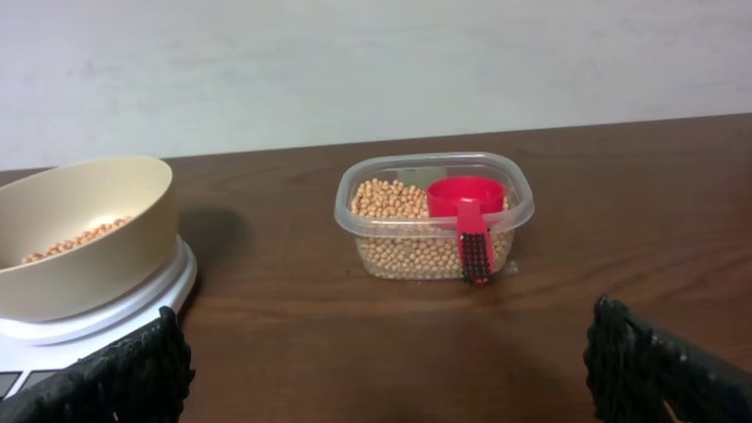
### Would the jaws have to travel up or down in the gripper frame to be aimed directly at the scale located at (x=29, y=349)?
Down.

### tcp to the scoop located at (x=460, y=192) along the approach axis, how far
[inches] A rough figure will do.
~10 in.

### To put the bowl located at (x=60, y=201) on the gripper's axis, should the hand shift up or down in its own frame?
Down.

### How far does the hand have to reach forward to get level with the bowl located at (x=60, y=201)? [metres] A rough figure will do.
~0.26 m.

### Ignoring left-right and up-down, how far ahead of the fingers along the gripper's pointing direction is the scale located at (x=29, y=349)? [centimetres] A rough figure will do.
~15 cm.

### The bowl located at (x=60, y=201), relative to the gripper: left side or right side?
Left.

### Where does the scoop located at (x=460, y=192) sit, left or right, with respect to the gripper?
Right.

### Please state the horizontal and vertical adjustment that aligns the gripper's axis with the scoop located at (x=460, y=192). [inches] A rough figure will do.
Right: 3 in / down: 3 in.

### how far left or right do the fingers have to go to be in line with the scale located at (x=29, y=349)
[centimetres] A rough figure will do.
Left: 26 cm.

